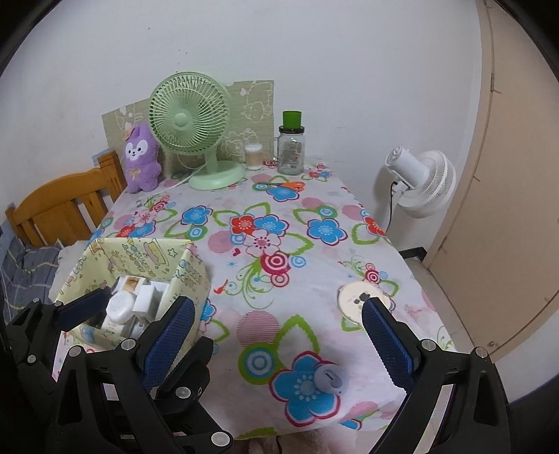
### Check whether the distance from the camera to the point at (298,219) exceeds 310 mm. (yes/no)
Yes

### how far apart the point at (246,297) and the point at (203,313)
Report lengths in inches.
2.7 in

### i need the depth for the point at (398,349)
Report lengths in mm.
68 mm

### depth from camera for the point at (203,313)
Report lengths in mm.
284 mm

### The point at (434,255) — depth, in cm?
115.4 cm

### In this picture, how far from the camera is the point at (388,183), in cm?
85.8 cm

